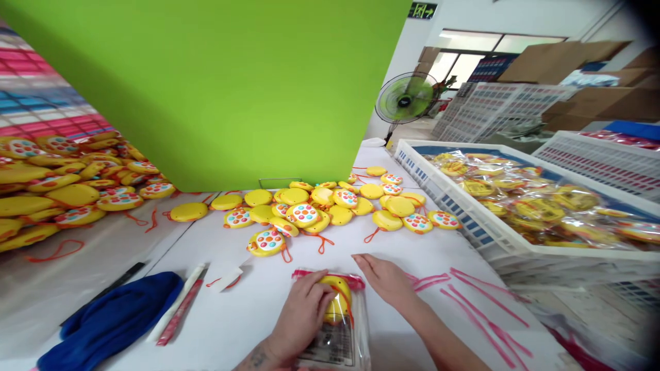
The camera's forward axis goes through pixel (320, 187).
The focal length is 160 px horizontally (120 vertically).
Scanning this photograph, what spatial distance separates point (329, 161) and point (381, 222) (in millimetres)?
296

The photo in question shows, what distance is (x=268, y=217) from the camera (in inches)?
18.01

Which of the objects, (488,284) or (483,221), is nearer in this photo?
(488,284)

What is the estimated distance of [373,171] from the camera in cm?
74.6

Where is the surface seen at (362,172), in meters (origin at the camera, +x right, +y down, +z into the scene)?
(0.200, -0.091, 0.764)

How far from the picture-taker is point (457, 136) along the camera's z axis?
2.812 m

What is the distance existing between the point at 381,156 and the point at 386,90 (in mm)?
978

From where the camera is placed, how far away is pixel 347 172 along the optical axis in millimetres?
576

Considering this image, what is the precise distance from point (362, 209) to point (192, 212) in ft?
1.668

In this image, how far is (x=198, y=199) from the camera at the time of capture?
56.4 centimetres

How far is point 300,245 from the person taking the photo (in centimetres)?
42.9

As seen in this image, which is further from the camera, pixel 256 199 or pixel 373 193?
pixel 373 193

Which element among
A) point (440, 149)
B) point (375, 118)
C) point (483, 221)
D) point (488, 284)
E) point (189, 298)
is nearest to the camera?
point (189, 298)

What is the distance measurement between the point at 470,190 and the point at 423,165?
232 millimetres

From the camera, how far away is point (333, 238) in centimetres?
45.3

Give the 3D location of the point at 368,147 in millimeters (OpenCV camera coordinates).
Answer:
(320, -341, 1075)

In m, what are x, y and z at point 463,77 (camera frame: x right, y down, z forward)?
(3.206, -3.224, 3.596)

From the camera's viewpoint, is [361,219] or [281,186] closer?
[361,219]

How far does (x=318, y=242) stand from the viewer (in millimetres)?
439

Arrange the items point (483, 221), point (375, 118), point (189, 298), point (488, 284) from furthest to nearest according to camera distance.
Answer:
point (375, 118), point (483, 221), point (488, 284), point (189, 298)

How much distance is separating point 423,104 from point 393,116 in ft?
0.823

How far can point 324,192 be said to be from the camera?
1.748ft

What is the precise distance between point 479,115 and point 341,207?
10.857 ft
